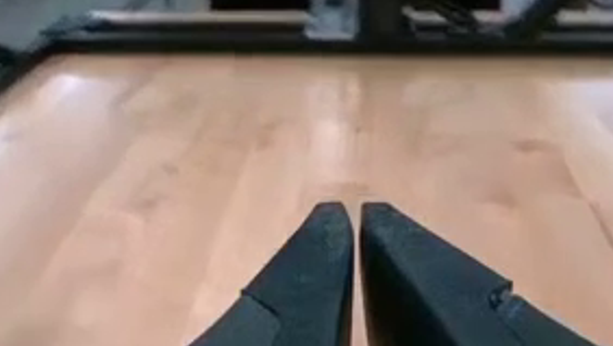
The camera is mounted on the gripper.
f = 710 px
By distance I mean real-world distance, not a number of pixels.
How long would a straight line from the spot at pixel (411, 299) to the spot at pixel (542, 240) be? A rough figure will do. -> 37 centimetres
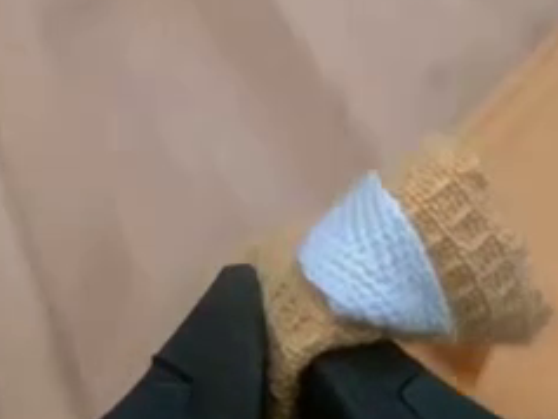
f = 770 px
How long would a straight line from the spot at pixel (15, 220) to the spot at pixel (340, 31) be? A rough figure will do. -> 22 centimetres
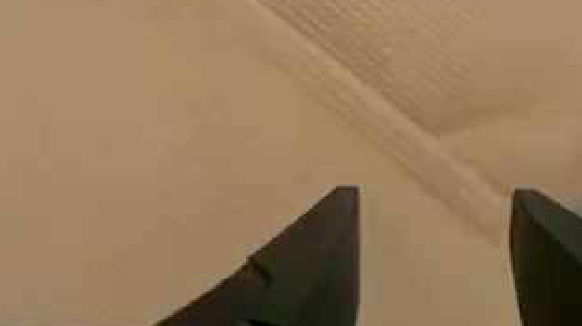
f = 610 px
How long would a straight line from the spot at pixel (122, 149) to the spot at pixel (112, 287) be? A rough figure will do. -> 4 centimetres
